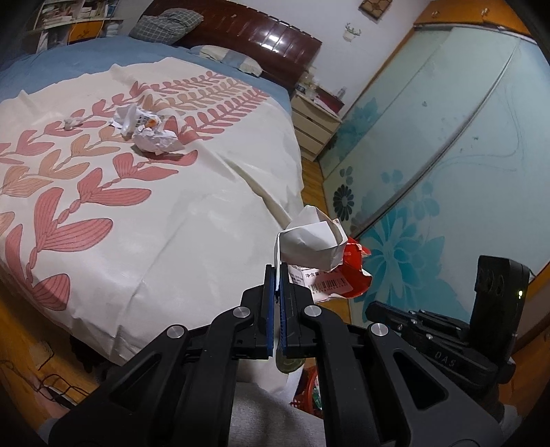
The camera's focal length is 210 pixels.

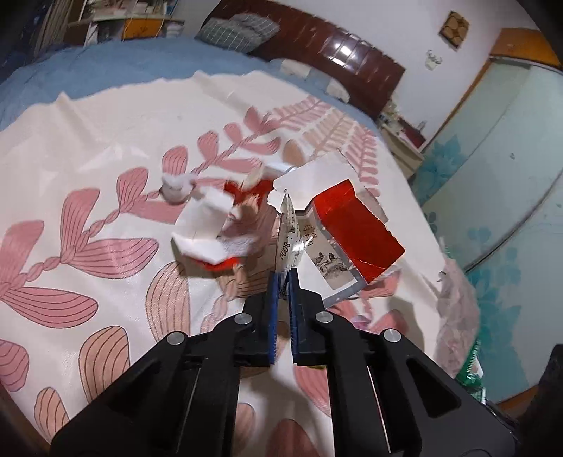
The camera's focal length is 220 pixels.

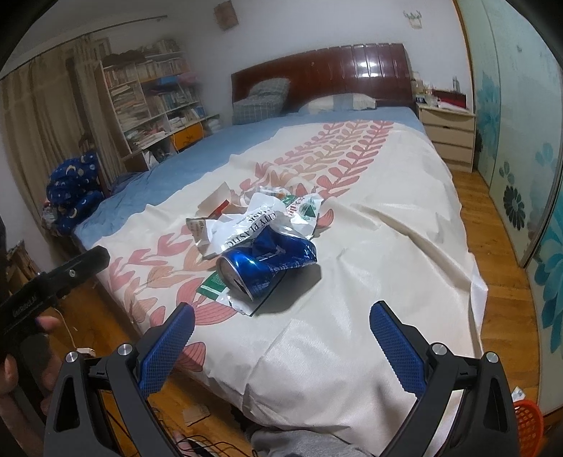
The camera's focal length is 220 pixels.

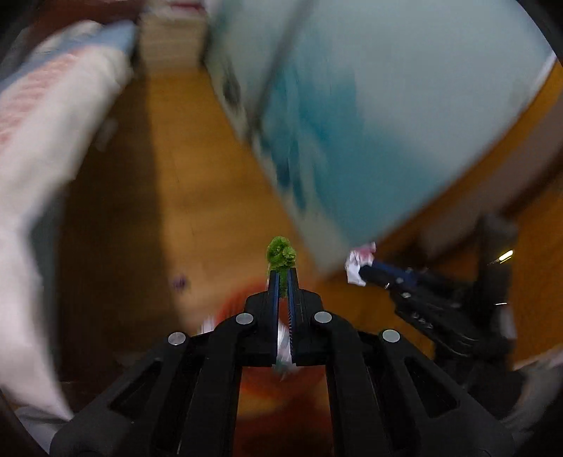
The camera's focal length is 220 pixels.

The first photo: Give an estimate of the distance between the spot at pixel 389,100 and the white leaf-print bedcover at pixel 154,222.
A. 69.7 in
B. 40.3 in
A
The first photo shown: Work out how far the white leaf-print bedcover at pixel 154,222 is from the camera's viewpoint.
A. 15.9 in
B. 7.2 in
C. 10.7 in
B
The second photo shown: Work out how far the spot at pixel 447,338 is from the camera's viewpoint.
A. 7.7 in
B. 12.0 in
A
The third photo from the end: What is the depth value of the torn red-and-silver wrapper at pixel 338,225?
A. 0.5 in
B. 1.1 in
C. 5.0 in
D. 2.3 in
C
